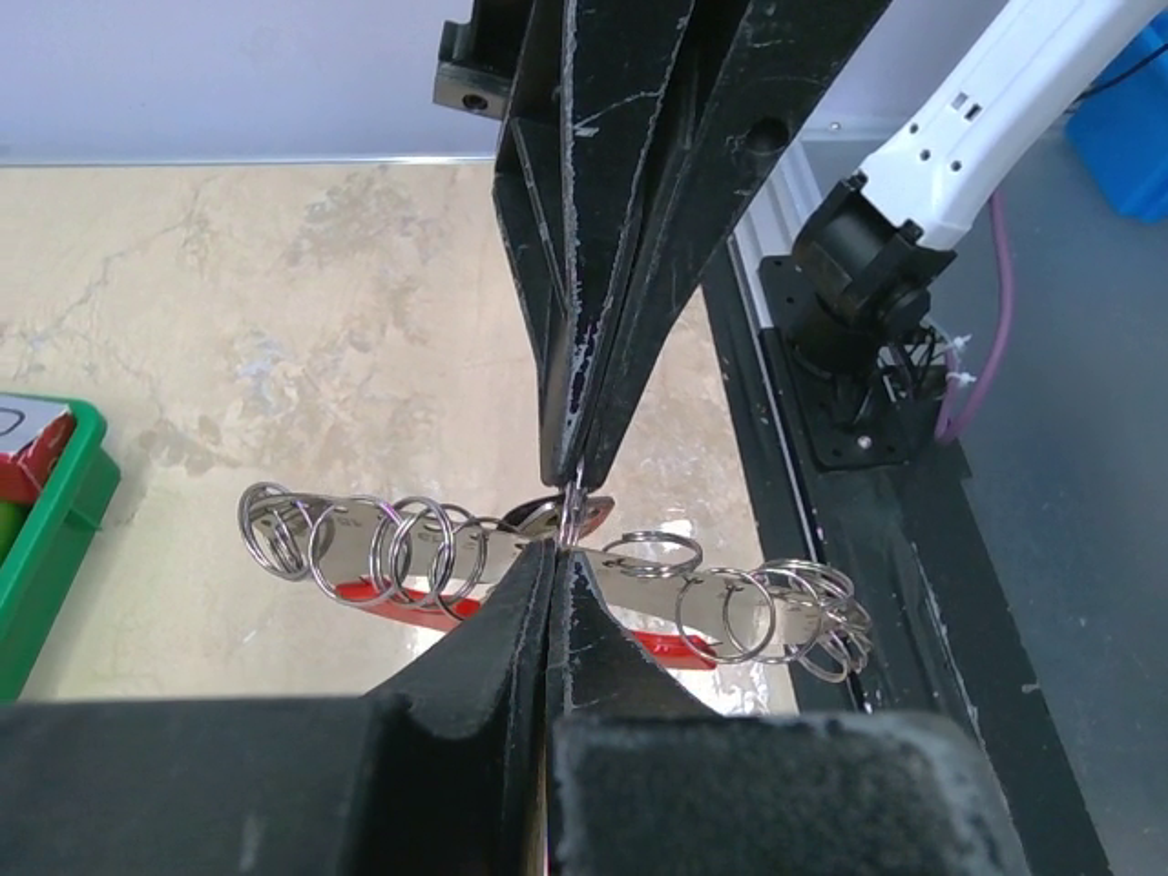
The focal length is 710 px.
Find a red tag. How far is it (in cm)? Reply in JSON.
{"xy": [33, 424], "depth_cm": 39.6}
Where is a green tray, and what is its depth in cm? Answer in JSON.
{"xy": [39, 570], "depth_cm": 39.4}
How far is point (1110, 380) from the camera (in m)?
0.558
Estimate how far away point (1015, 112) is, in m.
0.362
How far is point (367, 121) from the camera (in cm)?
65.3
